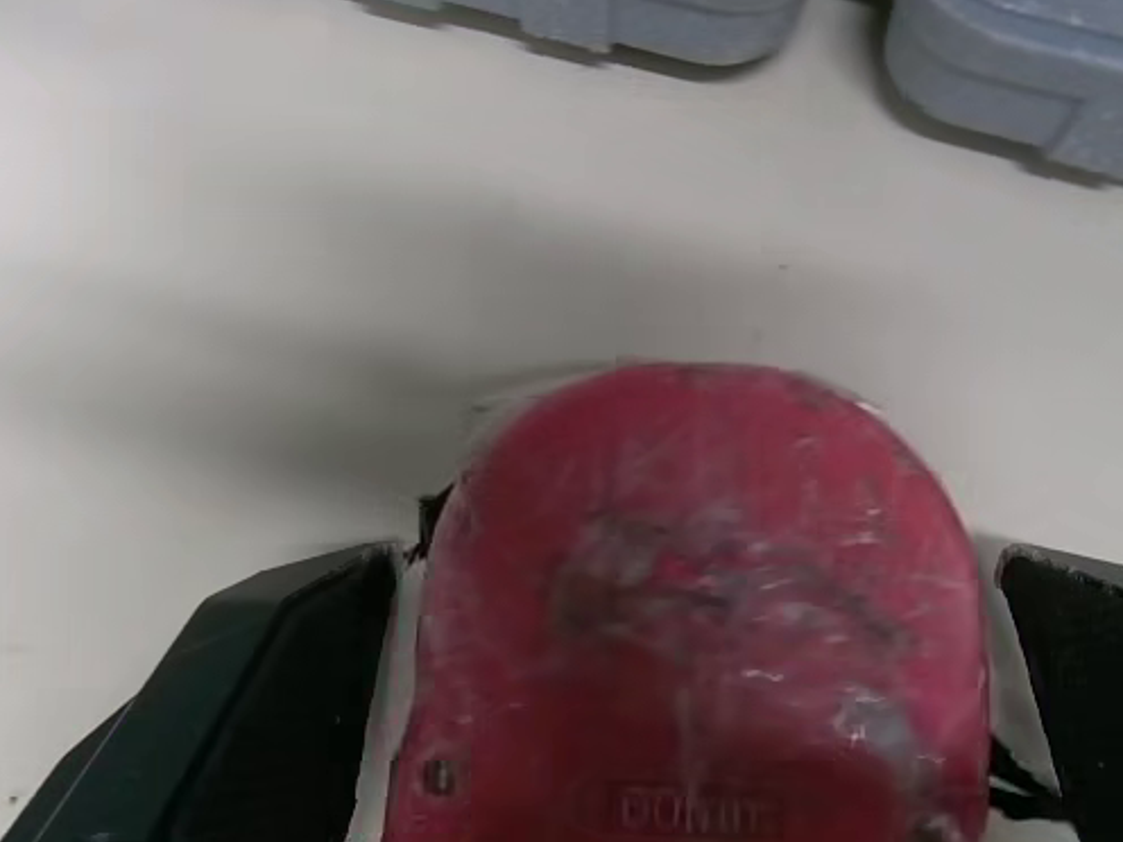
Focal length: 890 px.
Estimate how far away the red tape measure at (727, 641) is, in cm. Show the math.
Physical size ≈ 5.3 cm
Edge pixels: (420, 631), (986, 650)
Size in pixels = √((986 - 420)² + (650 - 631)²) = 566 px
Distance = focal length · physical size / size in pixels = 890 · 5.3 / 566 = 8.3 cm
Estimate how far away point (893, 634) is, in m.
0.08
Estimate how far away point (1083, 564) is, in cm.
9.1
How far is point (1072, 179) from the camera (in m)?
0.13
